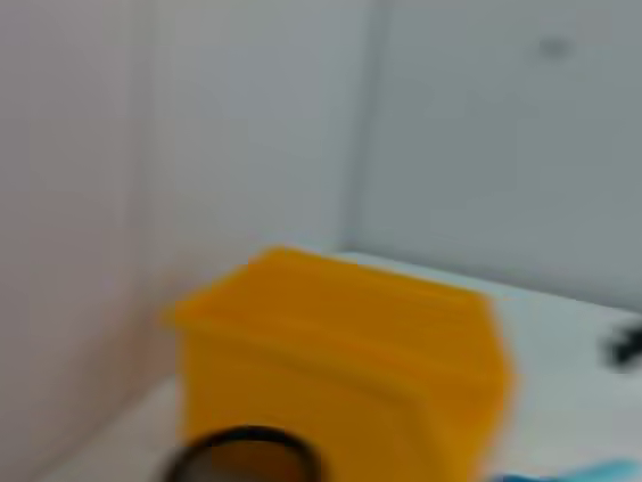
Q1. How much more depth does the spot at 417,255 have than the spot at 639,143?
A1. 14.3cm

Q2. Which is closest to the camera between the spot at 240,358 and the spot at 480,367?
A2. the spot at 240,358

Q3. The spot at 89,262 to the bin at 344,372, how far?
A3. 19.1cm

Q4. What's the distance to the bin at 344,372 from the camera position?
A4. 40.6cm

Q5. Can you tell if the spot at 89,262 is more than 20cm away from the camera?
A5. yes

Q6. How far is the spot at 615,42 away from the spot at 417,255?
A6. 32.2cm

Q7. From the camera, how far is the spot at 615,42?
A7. 71.2cm

